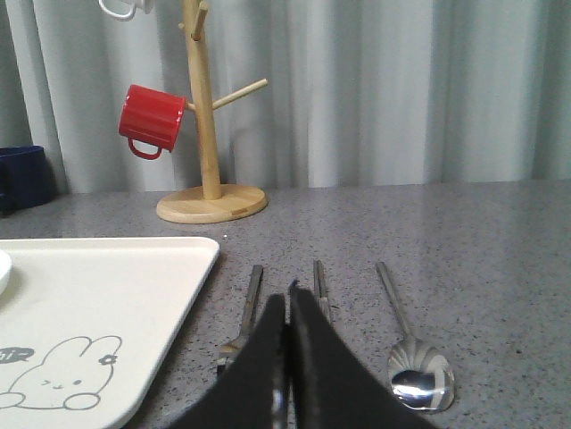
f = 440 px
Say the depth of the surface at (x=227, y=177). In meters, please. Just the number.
0.70
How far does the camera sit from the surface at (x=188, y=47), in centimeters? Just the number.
54
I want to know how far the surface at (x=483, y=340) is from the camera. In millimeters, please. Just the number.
296
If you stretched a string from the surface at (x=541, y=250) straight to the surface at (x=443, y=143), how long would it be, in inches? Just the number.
11
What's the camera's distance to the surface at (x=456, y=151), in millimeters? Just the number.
667
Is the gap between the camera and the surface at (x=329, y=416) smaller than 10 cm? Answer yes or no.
Yes.
